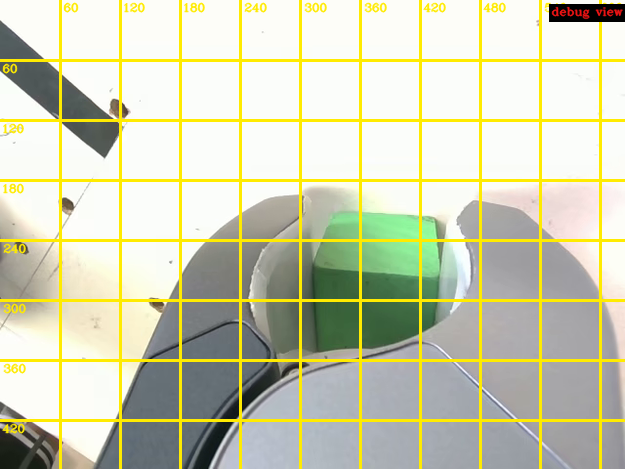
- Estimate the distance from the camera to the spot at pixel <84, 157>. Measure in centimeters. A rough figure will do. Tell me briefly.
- Approximately 17 centimeters.
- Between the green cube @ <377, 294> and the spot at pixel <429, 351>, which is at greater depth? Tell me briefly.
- The green cube @ <377, 294> sits farther back.
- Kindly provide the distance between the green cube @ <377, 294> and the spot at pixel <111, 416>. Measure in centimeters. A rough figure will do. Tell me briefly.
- approx 27 centimeters
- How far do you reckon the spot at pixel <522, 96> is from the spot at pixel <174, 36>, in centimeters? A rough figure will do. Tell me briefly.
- That's roughly 12 centimeters.
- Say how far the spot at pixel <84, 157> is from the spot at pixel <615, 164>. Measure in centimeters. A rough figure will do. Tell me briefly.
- My estimate is 21 centimeters.
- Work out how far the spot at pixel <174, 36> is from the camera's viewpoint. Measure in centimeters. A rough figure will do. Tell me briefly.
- The spot at pixel <174, 36> sits about 13 centimeters away.
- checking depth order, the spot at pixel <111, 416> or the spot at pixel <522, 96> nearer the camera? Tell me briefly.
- The spot at pixel <522, 96> is closer to the camera.
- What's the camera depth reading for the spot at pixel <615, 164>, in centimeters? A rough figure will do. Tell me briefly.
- I'd estimate 12 centimeters.
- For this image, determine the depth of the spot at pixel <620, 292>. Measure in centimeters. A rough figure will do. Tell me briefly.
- Depth: 15 centimeters.
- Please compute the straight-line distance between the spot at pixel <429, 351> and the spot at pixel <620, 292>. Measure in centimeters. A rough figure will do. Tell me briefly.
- Close to 13 centimeters.
